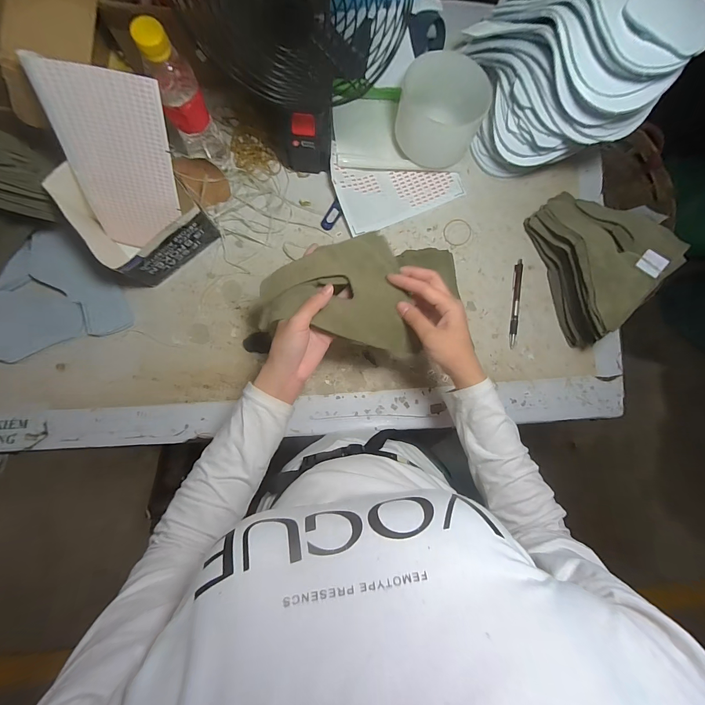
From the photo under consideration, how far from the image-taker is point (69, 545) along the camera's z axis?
60.63 inches

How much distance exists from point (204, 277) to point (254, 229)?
0.107 metres

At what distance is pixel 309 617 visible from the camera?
17.1cm

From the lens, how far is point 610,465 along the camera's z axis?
1.431 meters

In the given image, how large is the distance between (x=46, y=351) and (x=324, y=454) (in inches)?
16.96

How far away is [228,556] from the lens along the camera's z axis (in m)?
0.211

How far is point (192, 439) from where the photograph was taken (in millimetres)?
486

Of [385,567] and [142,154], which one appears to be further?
[142,154]

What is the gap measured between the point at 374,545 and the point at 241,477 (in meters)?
0.198

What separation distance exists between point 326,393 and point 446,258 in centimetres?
28.0

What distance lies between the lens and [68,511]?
151.9 cm

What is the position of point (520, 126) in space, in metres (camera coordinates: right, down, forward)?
(0.238, -0.317, 0.462)

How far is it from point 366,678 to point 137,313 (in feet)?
1.729

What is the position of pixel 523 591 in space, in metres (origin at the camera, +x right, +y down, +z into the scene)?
(0.097, 0.135, 0.177)

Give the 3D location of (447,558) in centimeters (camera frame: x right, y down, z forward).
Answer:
(5.7, 12.3, 19.0)

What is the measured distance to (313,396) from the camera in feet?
1.653

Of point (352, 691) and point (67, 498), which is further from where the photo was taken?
point (67, 498)

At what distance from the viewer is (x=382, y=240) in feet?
1.261

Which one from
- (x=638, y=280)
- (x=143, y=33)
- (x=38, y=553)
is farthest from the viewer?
(x=38, y=553)

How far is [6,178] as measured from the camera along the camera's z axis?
39.0 centimetres

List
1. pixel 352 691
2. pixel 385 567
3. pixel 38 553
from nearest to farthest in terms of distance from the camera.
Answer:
pixel 352 691, pixel 385 567, pixel 38 553

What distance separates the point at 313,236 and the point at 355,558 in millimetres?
453
